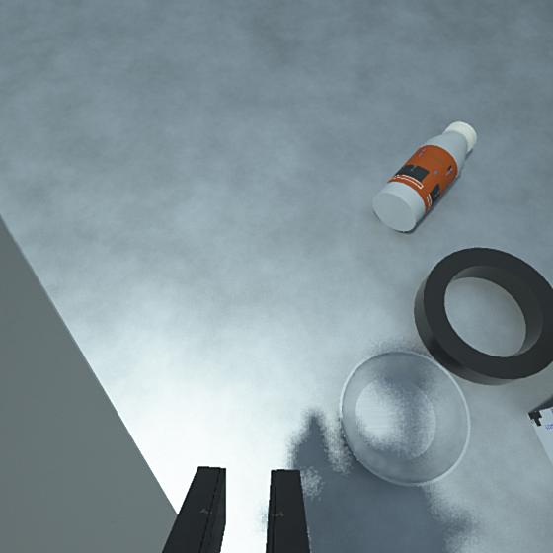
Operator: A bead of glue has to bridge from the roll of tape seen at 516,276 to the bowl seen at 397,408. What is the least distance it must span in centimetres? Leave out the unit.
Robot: 1.3
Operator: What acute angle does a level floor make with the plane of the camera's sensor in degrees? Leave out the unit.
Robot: 25
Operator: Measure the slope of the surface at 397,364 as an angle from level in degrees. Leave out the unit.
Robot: 53
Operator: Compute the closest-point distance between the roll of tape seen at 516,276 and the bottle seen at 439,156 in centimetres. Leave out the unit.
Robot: 3.7
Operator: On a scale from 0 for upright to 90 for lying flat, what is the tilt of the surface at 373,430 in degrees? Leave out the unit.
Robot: 90
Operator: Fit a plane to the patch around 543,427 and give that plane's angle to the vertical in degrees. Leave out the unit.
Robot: 0
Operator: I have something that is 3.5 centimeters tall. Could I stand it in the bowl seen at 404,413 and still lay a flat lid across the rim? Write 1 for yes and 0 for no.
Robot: 0
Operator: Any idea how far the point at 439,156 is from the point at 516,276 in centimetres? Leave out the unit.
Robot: 12.0
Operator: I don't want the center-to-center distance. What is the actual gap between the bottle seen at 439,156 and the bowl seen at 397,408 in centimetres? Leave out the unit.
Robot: 11.2
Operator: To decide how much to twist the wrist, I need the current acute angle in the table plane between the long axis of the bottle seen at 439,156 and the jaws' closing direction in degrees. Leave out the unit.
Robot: 51
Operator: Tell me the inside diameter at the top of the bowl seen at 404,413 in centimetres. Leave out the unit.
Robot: 8.8
